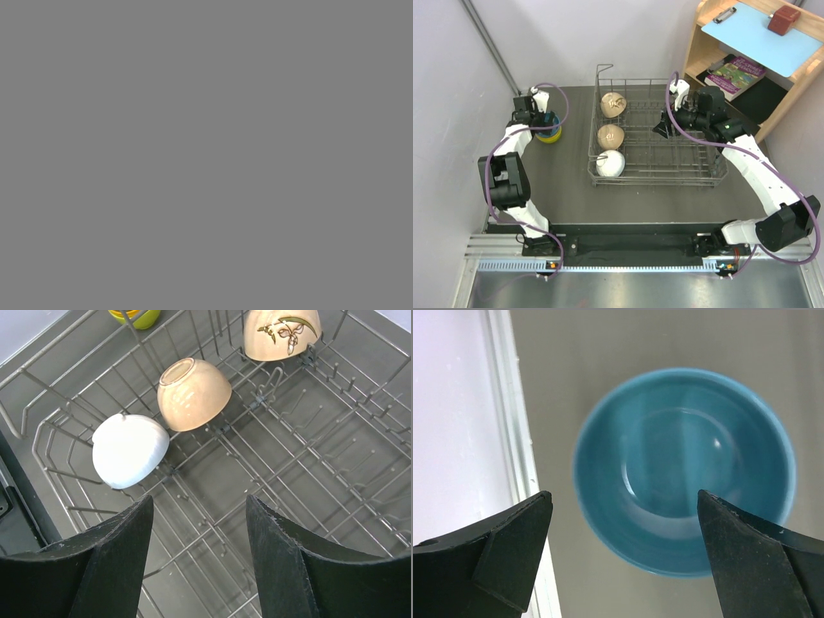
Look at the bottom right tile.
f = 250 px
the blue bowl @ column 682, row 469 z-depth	17 cm
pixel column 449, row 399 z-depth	29 cm
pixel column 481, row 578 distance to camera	8 cm
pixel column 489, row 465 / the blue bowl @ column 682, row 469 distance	27 cm
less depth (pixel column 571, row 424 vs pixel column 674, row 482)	Pixel column 674, row 482
